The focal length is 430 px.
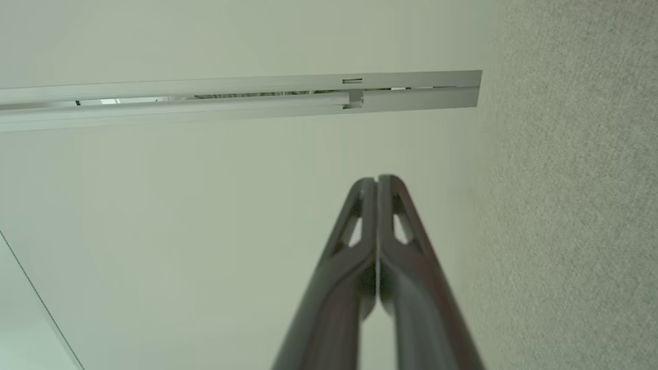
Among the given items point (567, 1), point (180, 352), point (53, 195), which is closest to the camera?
point (567, 1)

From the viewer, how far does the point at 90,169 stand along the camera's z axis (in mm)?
847

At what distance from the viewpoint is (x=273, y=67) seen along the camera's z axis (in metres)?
0.751

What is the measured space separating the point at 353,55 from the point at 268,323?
2.353 ft

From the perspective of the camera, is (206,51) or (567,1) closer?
(567,1)

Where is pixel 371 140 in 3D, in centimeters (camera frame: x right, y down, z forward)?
(8.1, -8.4, 82.1)

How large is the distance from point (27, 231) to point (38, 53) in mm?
390

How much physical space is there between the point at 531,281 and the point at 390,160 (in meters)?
0.567

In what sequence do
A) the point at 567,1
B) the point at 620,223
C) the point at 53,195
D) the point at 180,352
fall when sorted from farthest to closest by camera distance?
the point at 180,352 → the point at 53,195 → the point at 567,1 → the point at 620,223

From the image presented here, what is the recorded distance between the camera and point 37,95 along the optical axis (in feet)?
2.519

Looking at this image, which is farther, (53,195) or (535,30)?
(53,195)

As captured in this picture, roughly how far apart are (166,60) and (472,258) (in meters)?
0.599

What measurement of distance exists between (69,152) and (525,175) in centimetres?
81.5

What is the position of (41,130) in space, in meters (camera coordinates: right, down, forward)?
(-0.513, -0.099, 0.800)

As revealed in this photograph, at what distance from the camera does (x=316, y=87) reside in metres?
0.769

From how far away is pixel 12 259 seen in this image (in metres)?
0.972

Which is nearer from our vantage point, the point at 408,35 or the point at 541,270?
the point at 541,270

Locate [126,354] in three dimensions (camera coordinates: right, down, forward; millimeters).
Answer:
(-516, 434, 1173)

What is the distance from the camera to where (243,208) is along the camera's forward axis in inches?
35.82

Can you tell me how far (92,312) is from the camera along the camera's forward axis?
1078 millimetres

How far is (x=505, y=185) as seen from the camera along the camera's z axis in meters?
0.335

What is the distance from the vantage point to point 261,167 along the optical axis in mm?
854

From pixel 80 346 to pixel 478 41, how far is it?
1180 mm
